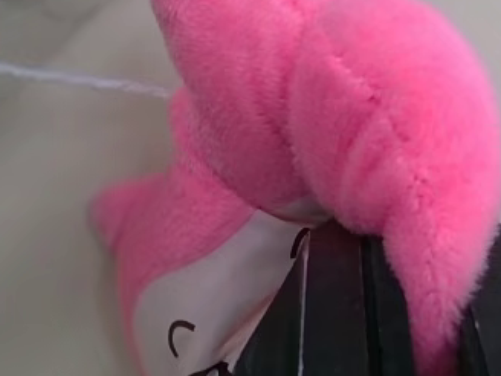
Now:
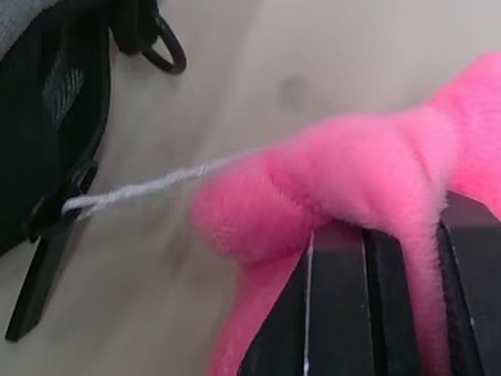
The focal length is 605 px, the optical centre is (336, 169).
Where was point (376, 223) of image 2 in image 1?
moved
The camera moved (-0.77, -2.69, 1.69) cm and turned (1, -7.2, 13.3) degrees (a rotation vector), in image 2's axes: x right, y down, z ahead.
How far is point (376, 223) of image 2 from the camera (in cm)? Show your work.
In image 1: it moved, so can't triangulate
Estimated depth: about 7.4 cm
